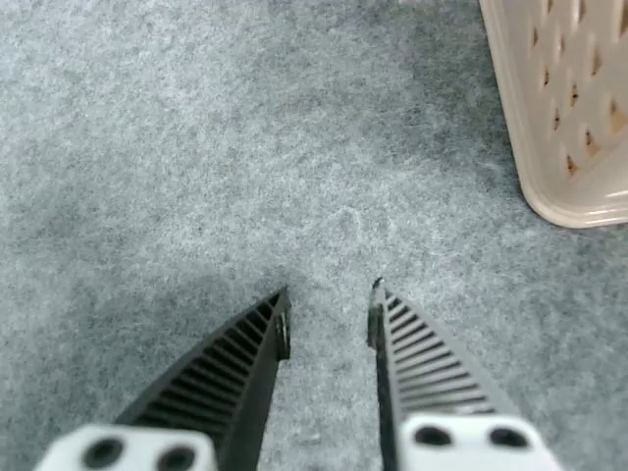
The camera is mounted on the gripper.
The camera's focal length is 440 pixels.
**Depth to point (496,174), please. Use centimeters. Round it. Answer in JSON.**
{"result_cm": 17}

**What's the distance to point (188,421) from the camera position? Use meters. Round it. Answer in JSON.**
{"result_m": 0.08}

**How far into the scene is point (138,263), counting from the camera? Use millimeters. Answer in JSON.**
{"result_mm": 190}

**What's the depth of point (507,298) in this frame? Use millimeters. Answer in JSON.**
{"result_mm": 159}

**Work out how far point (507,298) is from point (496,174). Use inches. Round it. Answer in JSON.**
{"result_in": 2}

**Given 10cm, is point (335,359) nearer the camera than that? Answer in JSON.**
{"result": false}

